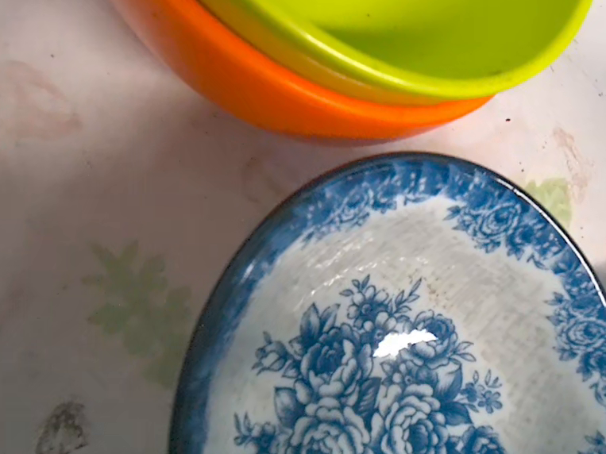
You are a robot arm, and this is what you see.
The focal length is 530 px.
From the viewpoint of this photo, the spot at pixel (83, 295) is 141 millimeters away.
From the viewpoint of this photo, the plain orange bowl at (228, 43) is 104 millimeters away.
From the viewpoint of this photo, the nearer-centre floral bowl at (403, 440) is 133 millimeters away.
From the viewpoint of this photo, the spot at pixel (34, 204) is 142 millimeters away.
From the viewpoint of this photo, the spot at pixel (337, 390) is 125 millimeters away.
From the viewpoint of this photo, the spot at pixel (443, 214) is 126 millimeters away.
